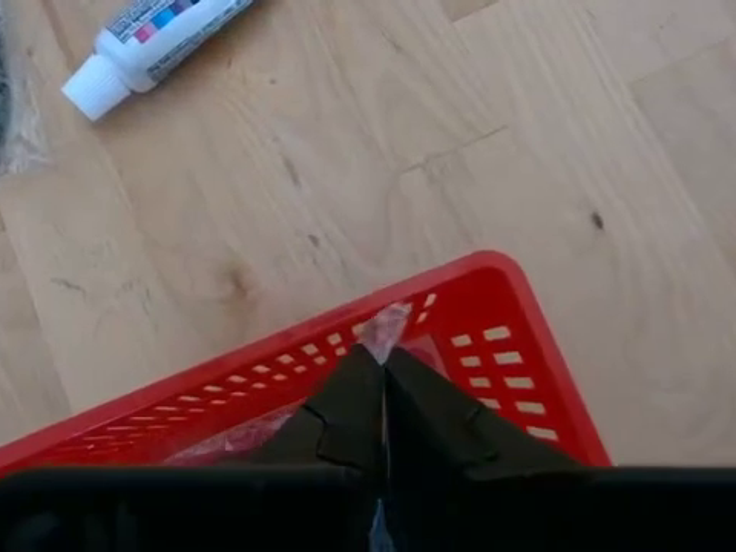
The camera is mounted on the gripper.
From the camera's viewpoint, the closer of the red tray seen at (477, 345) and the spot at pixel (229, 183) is the red tray seen at (477, 345).
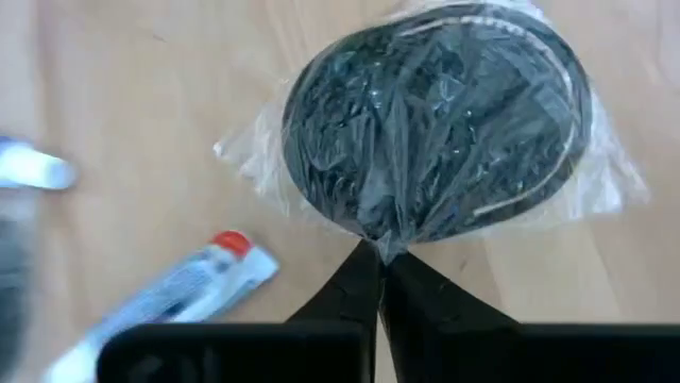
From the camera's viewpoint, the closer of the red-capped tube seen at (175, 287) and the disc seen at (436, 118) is the disc.
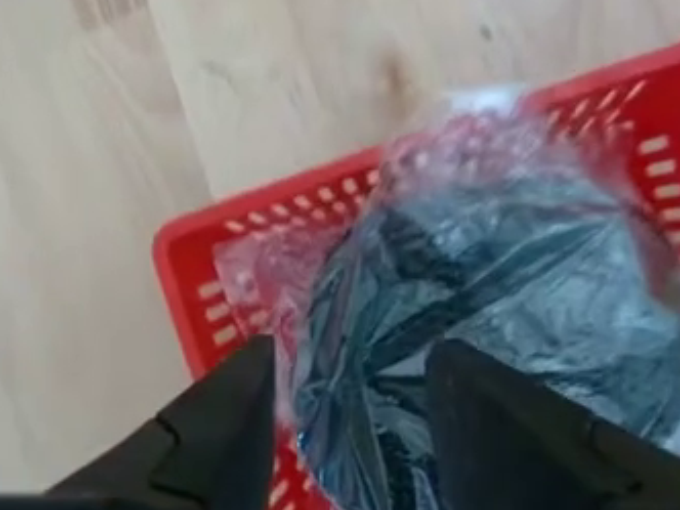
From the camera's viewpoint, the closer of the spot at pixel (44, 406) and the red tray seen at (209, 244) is the red tray seen at (209, 244).
